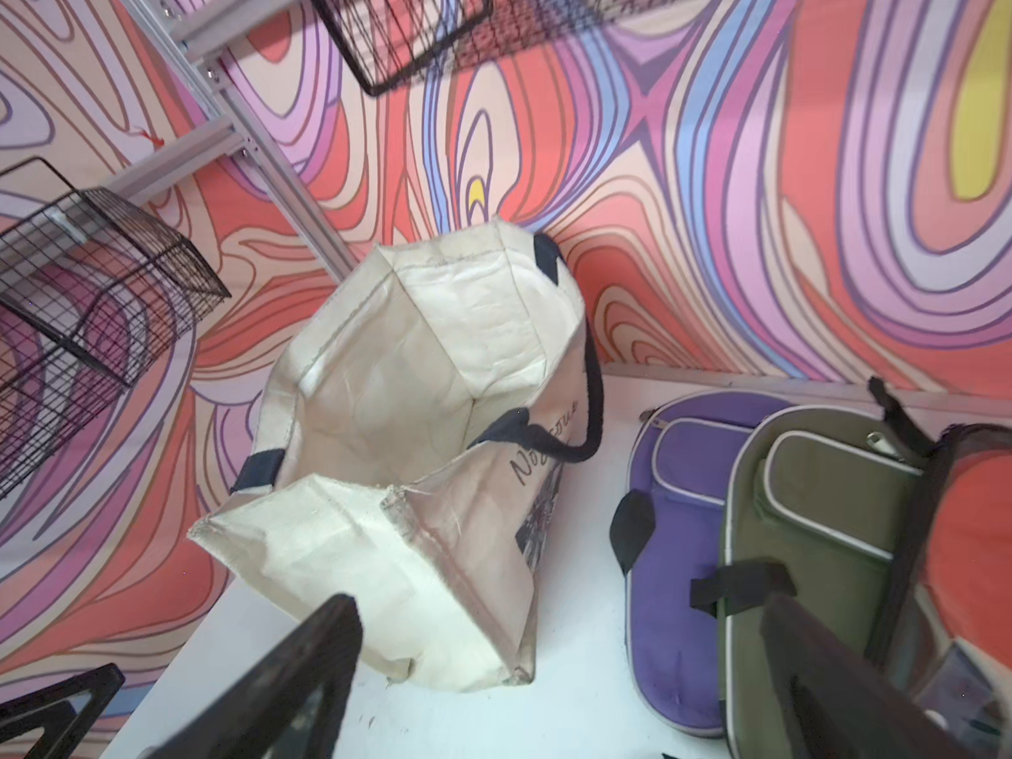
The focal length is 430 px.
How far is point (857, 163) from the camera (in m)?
0.334
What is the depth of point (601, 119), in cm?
39.4
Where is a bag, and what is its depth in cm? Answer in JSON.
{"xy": [691, 436], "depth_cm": 43.9}
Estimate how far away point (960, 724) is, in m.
0.246
